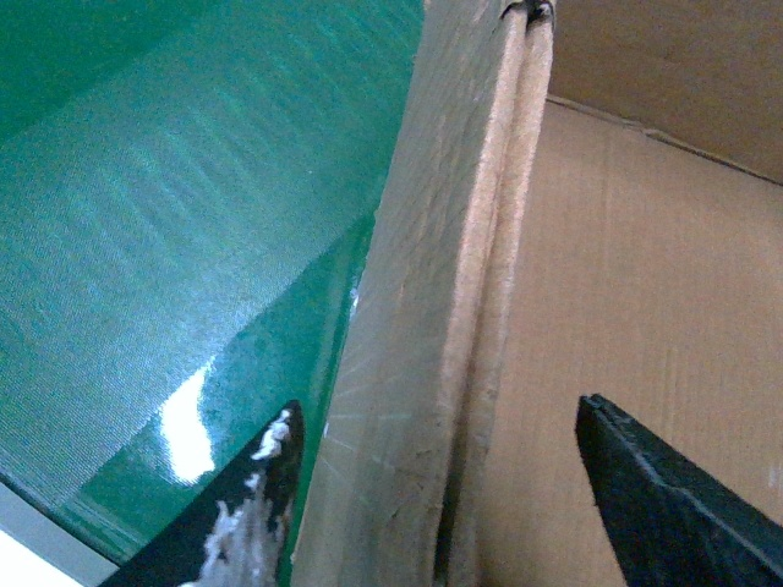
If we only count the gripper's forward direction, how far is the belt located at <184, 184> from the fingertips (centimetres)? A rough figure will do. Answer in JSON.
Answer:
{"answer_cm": 19}
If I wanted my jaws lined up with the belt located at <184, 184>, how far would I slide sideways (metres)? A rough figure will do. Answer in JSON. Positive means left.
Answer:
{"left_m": 0.13}
